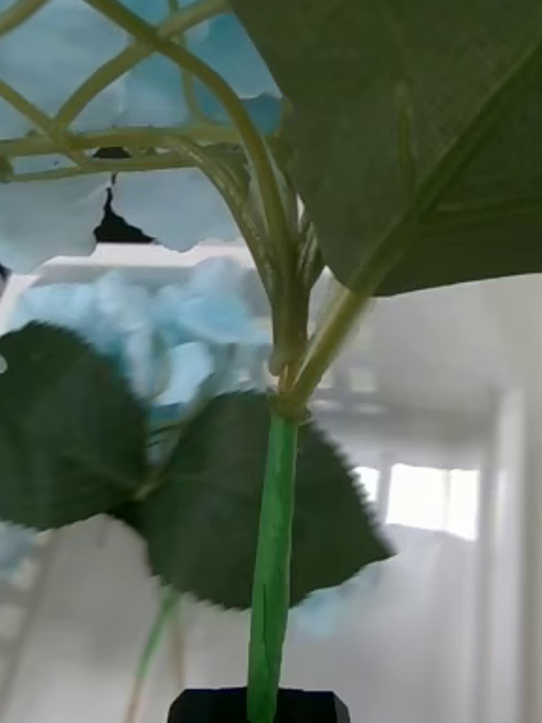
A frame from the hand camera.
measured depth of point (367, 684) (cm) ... 36
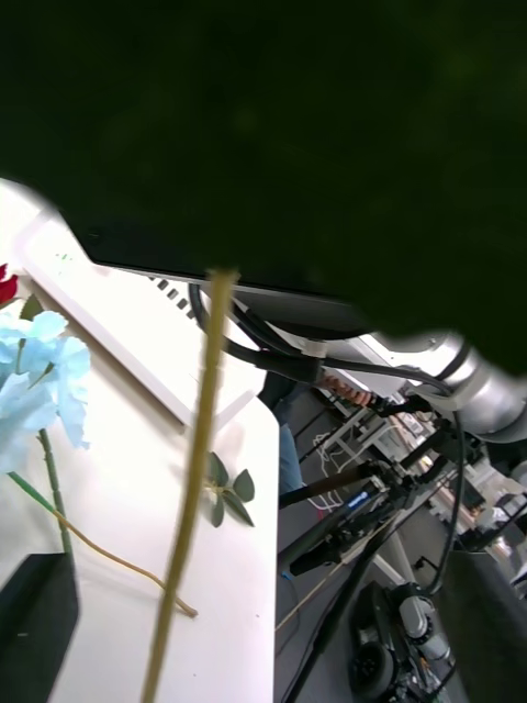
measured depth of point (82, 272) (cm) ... 72
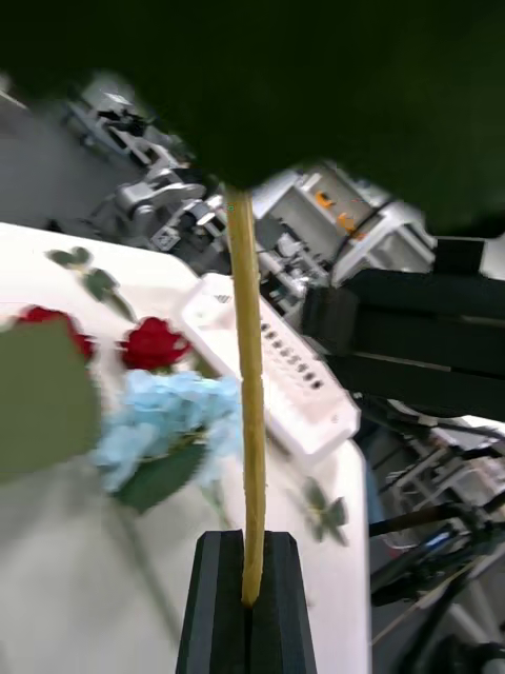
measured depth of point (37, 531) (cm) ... 29
